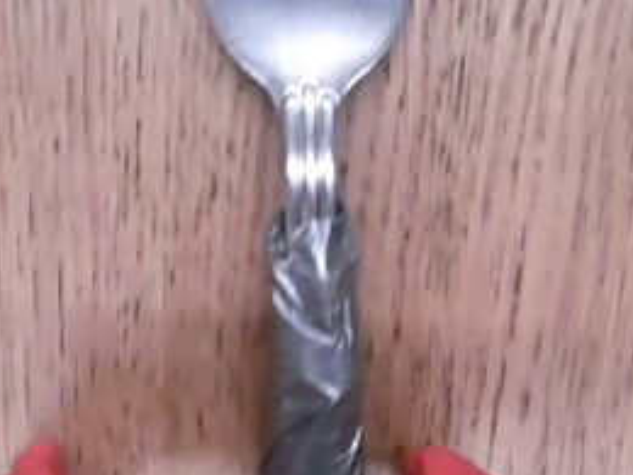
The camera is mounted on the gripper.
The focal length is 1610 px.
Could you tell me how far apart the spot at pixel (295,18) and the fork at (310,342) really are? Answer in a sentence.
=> The estimated distance from the fork at (310,342) to the spot at pixel (295,18) is 3.7 centimeters.
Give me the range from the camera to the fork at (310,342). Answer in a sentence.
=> The range from the camera to the fork at (310,342) is 18.5 centimeters.
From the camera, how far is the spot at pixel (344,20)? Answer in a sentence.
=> The image puts the spot at pixel (344,20) at a depth of 18.0 centimeters.
